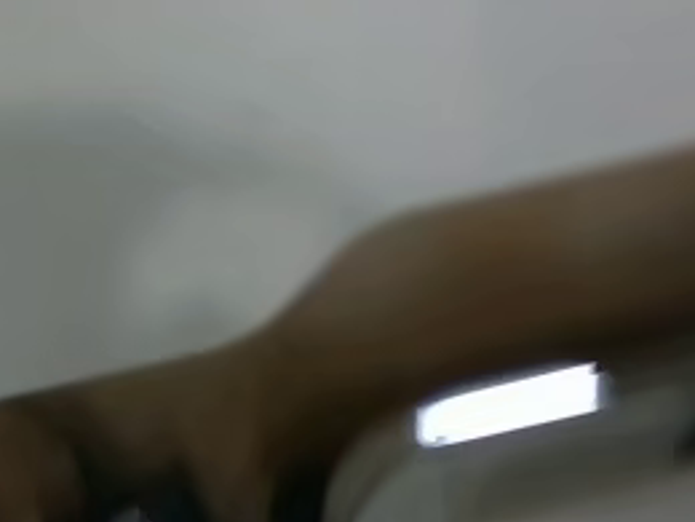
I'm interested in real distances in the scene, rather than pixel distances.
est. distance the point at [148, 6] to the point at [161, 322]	84 mm.
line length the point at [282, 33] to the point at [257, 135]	27 mm.
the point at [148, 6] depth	432 mm.
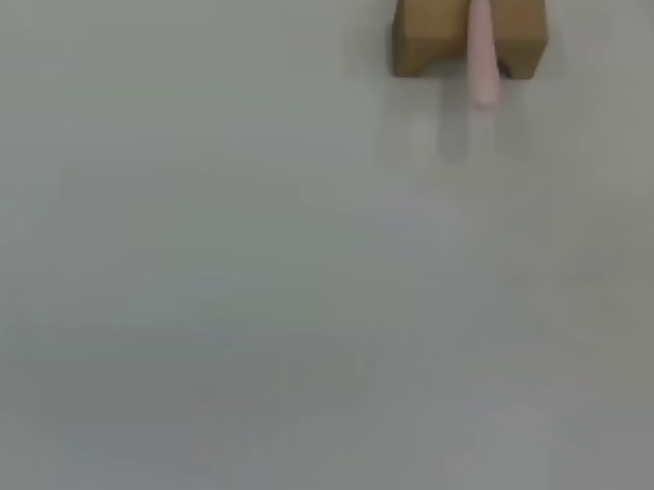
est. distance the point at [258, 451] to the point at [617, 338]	146 mm.
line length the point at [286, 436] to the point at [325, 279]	68 mm.
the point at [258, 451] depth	474 mm.
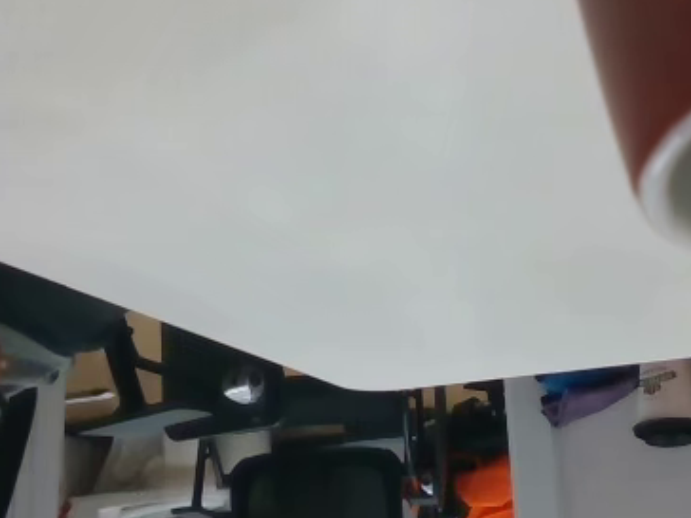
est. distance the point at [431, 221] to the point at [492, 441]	2593 mm.
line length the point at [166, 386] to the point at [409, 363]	883 mm.
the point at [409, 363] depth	583 mm.
